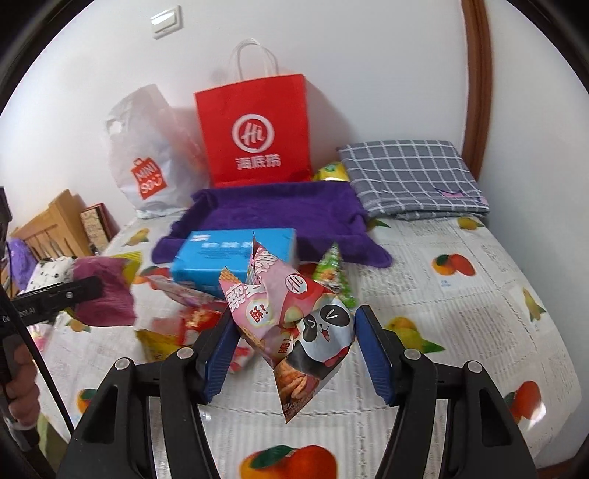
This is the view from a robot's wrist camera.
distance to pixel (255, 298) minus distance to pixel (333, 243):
-0.216 m
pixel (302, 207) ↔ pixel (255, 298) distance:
0.369 m
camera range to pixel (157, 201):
0.463 m
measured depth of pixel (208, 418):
0.160 m
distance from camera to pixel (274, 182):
0.482 m
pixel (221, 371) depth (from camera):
0.077 m
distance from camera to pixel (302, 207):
0.448 m
